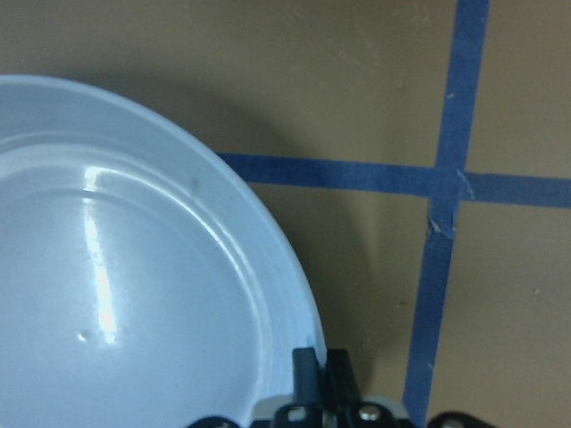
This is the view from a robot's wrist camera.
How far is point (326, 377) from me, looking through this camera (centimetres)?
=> 14.3 cm
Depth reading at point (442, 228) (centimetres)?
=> 15.5 cm
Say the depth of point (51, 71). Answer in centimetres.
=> 16.2 cm
